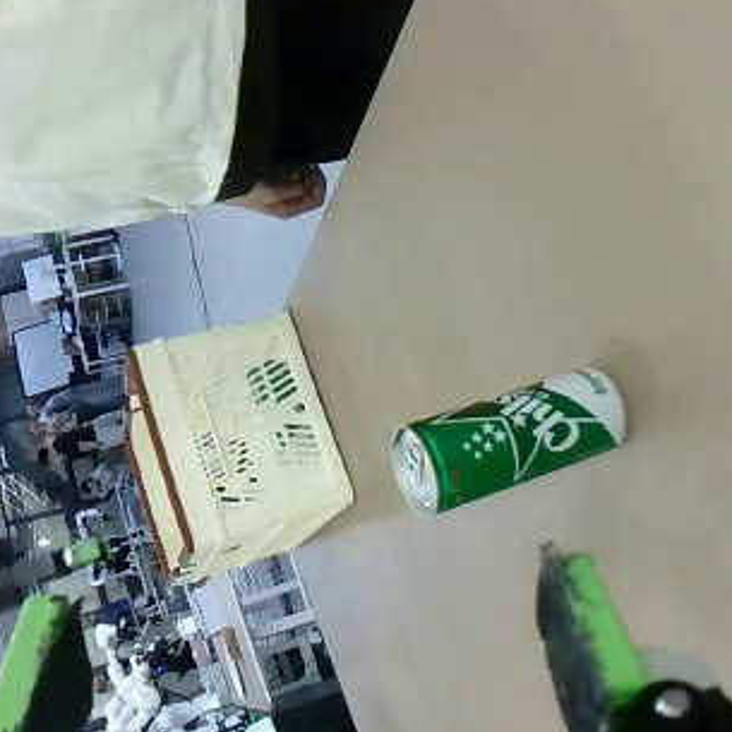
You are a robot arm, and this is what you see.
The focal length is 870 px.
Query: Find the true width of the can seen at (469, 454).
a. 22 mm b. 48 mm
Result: b. 48 mm
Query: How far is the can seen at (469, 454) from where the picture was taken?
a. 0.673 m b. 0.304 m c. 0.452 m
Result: c. 0.452 m
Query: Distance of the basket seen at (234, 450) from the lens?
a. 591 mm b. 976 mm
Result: b. 976 mm
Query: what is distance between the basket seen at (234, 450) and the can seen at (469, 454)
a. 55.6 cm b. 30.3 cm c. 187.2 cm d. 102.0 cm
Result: a. 55.6 cm
